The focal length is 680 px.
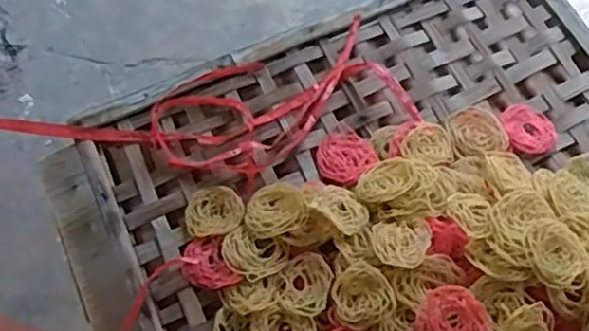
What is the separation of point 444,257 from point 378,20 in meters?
0.328

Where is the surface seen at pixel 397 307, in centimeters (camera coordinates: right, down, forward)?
(9.8, 13.5, 64.1)

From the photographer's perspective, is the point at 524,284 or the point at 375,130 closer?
the point at 524,284

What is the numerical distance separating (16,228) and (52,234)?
0.242ft

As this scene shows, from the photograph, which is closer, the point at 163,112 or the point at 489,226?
the point at 489,226

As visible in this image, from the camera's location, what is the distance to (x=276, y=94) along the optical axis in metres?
0.800

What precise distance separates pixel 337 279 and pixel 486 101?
293mm

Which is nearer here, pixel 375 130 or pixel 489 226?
pixel 489 226

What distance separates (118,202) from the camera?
0.724 metres

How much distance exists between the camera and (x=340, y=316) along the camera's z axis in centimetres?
65.3

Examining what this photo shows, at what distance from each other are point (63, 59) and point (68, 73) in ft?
0.125

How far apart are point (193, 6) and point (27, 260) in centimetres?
74.7

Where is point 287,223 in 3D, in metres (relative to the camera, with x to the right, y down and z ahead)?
(-0.007, 0.060, 0.702)

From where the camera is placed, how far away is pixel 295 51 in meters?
0.825

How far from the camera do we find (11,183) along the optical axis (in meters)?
1.439

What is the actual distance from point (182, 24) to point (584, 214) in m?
1.232

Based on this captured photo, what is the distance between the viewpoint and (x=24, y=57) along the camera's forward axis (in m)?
1.613

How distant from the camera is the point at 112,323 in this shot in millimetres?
662

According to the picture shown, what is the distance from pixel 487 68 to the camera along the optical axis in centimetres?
82.1

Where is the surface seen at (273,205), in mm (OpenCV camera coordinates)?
(-22, 43, 722)

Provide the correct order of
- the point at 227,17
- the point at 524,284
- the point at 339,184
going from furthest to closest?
the point at 227,17 > the point at 339,184 > the point at 524,284

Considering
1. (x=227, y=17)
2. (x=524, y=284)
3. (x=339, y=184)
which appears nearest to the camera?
(x=524, y=284)

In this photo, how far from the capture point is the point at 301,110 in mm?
785
